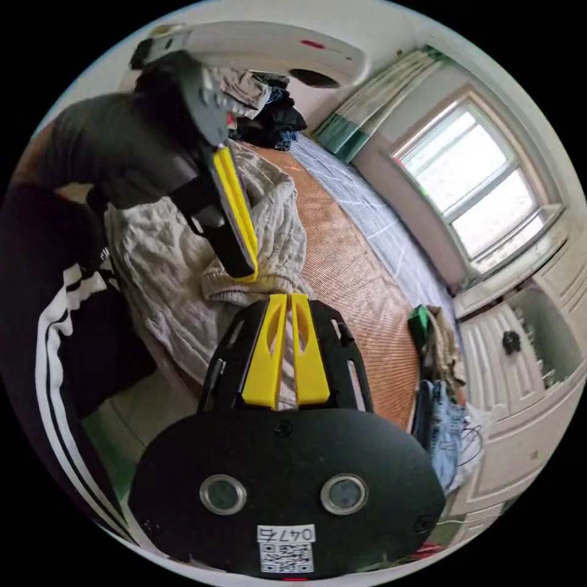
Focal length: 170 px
distance from camera to the surface at (403, 340) in m? Return JSON.
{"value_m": 0.44}

distance from camera to the surface at (425, 175) in m? Return JSON.
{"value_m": 1.36}

distance from camera to the surface at (426, 256) in m? Return JSON.
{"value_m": 1.57}

distance from camera to the surface at (393, 214) in m? Return JSON.
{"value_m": 1.44}

distance from camera to the surface at (383, 273) in m? Return JSON.
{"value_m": 0.55}

distance from camera to the surface at (390, 194) in m? Return JSON.
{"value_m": 1.48}

Compute the depth of the surface at (422, 415) in camera coordinates. (in m) Return JSON.
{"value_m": 0.30}

